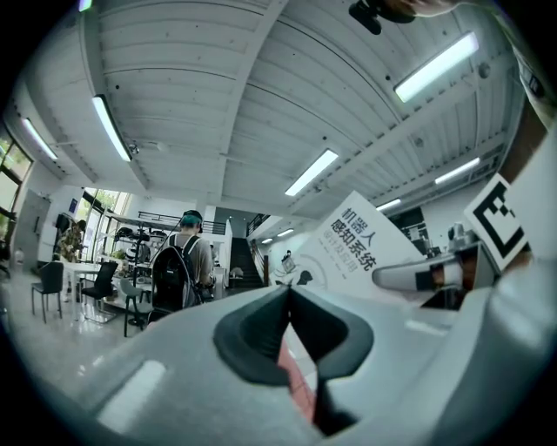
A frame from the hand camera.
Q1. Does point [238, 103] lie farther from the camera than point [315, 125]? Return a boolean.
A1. False

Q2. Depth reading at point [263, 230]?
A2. Along the camera's viewing axis, point [263, 230] is 4.84 meters out.

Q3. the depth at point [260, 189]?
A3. The z-distance from the camera to point [260, 189] is 3.01 meters.

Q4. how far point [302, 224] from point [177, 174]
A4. As the crow flies, point [302, 224] to point [177, 174] is 4.02 meters.

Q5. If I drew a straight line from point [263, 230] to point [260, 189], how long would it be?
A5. The segment joining point [263, 230] and point [260, 189] has a length of 2.13 meters.

